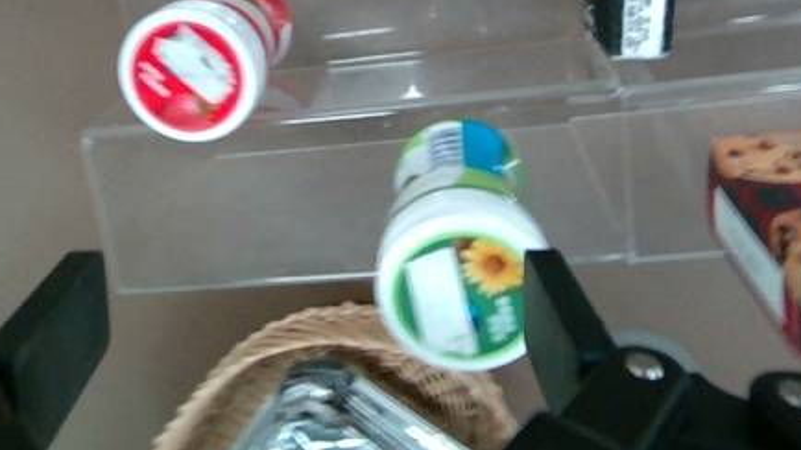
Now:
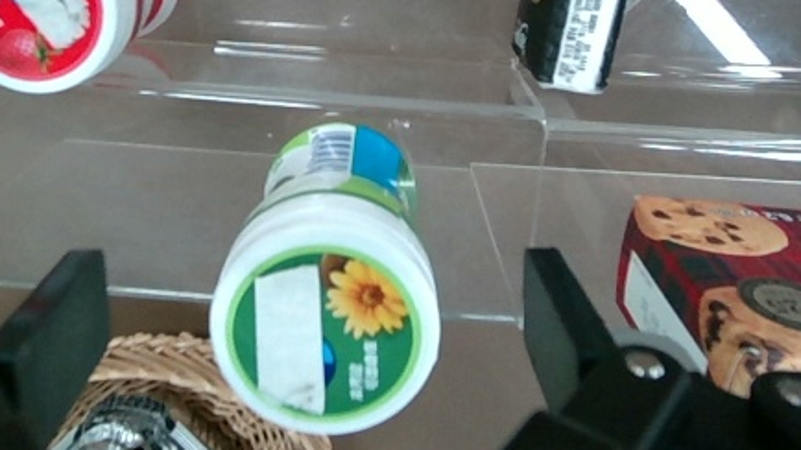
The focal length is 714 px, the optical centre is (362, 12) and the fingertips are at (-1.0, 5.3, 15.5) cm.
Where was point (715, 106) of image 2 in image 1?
[782, 41]
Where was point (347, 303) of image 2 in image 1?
[479, 271]
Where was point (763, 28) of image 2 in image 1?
out of view
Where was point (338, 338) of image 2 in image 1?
[477, 298]
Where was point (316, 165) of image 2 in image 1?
[435, 162]
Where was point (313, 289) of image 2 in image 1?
[451, 265]
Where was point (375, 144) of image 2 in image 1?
[480, 136]
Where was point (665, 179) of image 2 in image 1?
[740, 117]
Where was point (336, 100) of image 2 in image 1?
[440, 101]
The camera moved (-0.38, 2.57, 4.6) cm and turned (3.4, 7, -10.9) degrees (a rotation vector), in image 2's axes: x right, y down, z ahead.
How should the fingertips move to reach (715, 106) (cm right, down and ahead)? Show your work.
In image 1: (782, 41)
Lens distortion: small
Without the rotation = (782, 41) rotated by (-3.4, -7, 10.9) degrees = (659, 147)
Shift in x = 659 - 715 = -56 px
Pixels from centre = 659 - 362 = 297 px
Depth = (focal length · move right - pixels from centre · move ahead) / shift = (714 · (-0.38) - 297 · 4.6) / (-56) = (-271.32 - 1366.2) / (-56) = -1637.52 / (-56) = 29.2 cm
Right of the camera = (x - centre x) · depth / focal length = (715 - 362) · 29.2 / 714 = 14.4 cm
Down from the camera = (y - centre y) · depth / focal length = (106 - 12) · 29.2 / 714 = 3.8 cm
From the fingertips = (right, down, depth) - fingertips = (14.4, 3.8, 29.2) - (-1.0, 5.3, 15.5) = (15.4, -1.5, 13.7) cm
Between the fingers? no
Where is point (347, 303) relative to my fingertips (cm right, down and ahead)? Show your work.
In image 1: (479, 271)
Lens distortion: small
Without the rotation = (479, 271) rotated by (-3.4, -7, 10.9) degrees = (337, 327)
Shift in y = 327 - 303 = 24 px
Pixels from centre = 327 - 12 = 315 px
Depth = (focal length · move down - pixels from centre · move ahead) / shift = (714 · 2.57 - 315 · 4.6) / 24 = (1834.98 - 1449) / 24 = 385.98 / 24 = 16.1 cm
Right of the camera = (x - centre x) · depth / focal length = (347 - 362) · 16.1 / 714 = -0.3 cm
Down from the camera = (y - centre y) · depth / focal length = (303 - 12) · 16.1 / 714 = 6.6 cm
From the fingertips = (right, down, depth) - fingertips = (-0.3, 6.6, 16.1) - (-1.0, 5.3, 15.5) = (0.7, 1.3, 0.6) cm
Between the fingers? maybe
